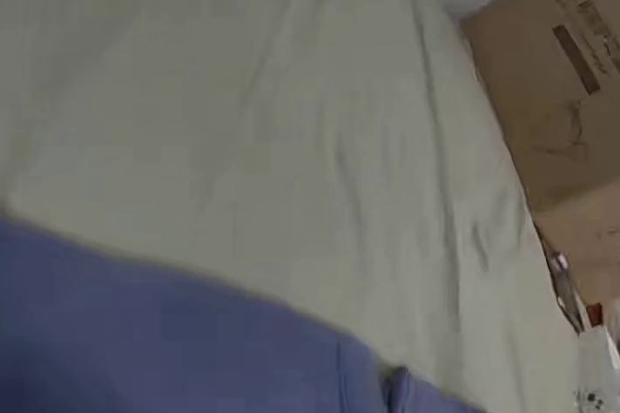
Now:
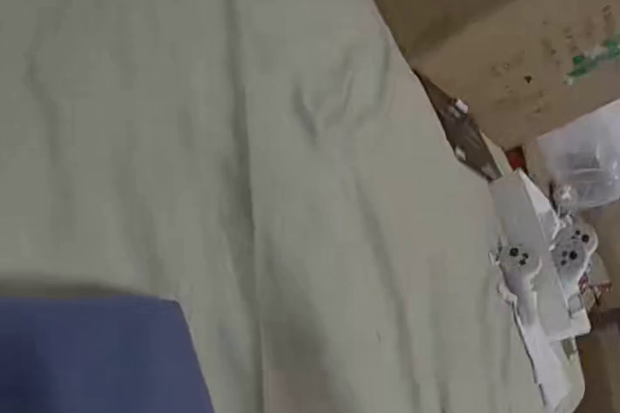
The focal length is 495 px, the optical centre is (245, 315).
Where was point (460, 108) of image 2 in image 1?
[561, 262]
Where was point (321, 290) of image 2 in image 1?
[488, 387]
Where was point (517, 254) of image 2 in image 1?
[594, 400]
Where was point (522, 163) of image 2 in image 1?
[601, 320]
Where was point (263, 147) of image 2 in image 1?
[461, 263]
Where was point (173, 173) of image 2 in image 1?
[420, 266]
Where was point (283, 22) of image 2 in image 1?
[465, 161]
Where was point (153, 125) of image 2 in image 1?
[408, 224]
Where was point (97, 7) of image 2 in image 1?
[373, 115]
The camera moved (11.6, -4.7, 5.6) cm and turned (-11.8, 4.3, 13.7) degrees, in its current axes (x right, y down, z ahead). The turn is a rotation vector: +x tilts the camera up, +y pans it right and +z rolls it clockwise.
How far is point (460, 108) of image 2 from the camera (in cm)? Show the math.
Match in image 1: (561, 262)
Lens distortion: too large to triangulate
Estimated depth ≈ 81.0 cm
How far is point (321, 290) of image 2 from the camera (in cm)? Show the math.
Match in image 1: (488, 387)
Lens distortion: too large to triangulate
Estimated depth ≈ 32.5 cm
